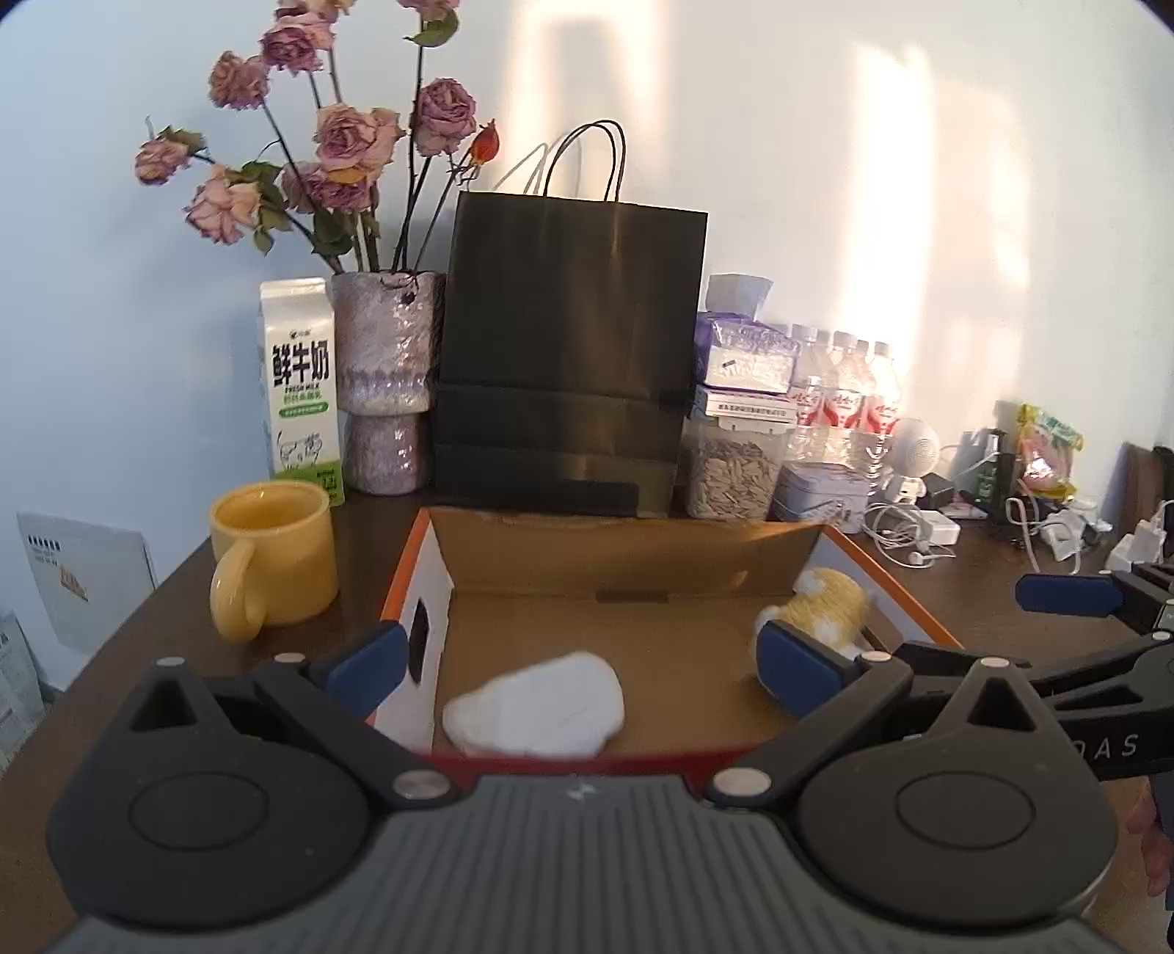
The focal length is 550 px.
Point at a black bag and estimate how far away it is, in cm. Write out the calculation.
Pixel: (564, 382)
Opposite edges: (446, 303), (692, 327)
Span in the image = √((692 − 446)² + (327 − 303)²) = 247 px
True span ≈ 24.7 cm
Distance from the camera = focal length × true span / span in the image = 550 × 24.7 / 247 = 55.0 cm
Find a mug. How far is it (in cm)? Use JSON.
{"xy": [275, 574], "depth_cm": 32.7}
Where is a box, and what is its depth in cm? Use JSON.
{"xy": [295, 310], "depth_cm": 45.4}
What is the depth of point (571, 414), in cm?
55.9
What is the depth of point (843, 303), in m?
0.632
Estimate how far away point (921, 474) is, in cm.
66.1
